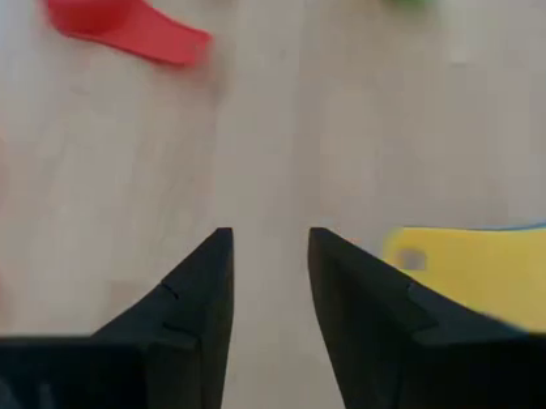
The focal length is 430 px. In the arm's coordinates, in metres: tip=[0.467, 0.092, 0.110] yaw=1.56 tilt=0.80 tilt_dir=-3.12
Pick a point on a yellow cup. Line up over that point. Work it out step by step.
Yellow cup: pixel (524, 277)
Spot straight below the gripper: (263, 311)
Gap right in the picture ≈ 0.102 m
Gap up in the picture ≈ 0.005 m
Picture right, in the arm's axes = (cos(yaw), sin(yaw)) = (cos(1.56), sin(1.56)) = (0.011, 1.000)
Picture up, in the arm's axes = (-sin(yaw), cos(yaw)) = (-1.000, 0.011)
Move = gap right · picture right + gap up · picture up = 0.102 · (0.011, 1.000) + 0.005 · (-1.000, 0.011) = (-0.004, 0.102) m
Target = tip + move = (0.467, 0.092) + (-0.004, 0.102) = (0.463, 0.194) m
Distance to move = √((-0.004)² + 0.102²) = 0.102 m
Lined up already (within 0.02 m)? 0.102 ≥ 0.02, so no
